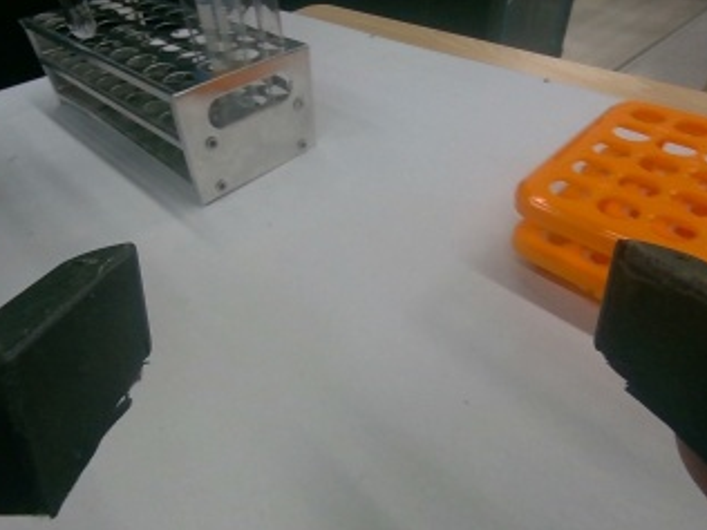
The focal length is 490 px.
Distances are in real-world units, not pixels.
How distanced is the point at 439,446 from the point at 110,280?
152 mm

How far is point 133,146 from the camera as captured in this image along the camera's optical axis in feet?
1.218

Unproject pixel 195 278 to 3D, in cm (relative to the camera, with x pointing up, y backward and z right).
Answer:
(-0.7, -26.3, -8.6)

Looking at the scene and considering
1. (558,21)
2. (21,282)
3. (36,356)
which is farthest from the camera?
(558,21)

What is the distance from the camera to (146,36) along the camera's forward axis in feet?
1.099

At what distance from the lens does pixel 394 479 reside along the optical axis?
18.1 centimetres

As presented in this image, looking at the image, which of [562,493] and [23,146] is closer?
[562,493]

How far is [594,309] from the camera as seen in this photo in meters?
0.238

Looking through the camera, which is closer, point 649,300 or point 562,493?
point 649,300

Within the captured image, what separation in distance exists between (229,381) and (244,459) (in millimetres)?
38

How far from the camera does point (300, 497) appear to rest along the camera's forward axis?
177mm

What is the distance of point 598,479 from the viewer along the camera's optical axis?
179 millimetres

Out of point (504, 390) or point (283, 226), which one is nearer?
point (504, 390)

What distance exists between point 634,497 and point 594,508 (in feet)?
0.052

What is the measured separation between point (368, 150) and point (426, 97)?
9.8 cm

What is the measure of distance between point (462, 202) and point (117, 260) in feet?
0.830

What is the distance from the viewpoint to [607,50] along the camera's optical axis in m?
2.249

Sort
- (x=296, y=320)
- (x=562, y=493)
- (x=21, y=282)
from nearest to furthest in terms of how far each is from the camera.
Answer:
(x=562, y=493), (x=296, y=320), (x=21, y=282)

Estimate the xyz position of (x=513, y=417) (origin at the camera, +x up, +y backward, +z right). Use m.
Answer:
(-0.061, -0.198, 0.064)

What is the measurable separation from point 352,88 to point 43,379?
16.12 inches

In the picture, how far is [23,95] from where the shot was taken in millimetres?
451

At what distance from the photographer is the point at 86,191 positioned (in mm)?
328

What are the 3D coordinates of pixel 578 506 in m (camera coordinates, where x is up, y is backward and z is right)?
(-0.085, -0.173, 0.079)
